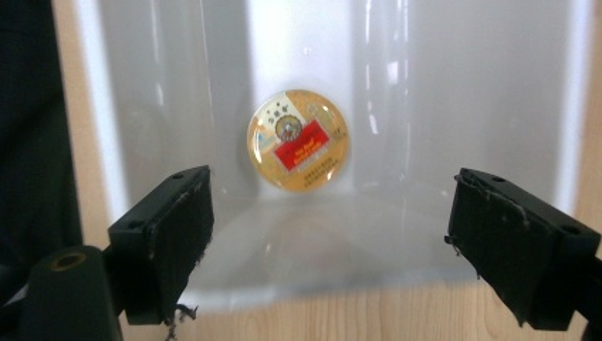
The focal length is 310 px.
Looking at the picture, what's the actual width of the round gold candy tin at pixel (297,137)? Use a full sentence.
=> To grasp the round gold candy tin at pixel (297,137), the gripper must open about 7.1 centimeters.
